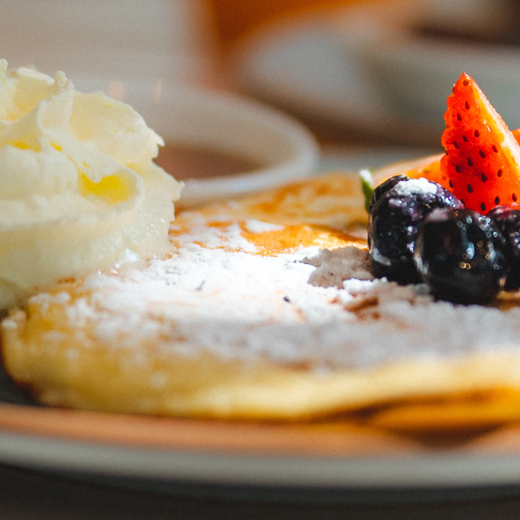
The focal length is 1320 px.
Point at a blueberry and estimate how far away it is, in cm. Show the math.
Pixel: (402, 224)
Edges: (380, 277), (420, 179)
Size in the image = √((420 − 380)² + (277 − 179)²) = 106 px
Actual size ≈ 1.6 cm
Depth = focal length × actual size / size in the image = 1320 × 1.6 / 106 = 19.9 cm
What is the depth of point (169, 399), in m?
0.170
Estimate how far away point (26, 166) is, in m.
0.196
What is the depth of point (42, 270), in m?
0.200
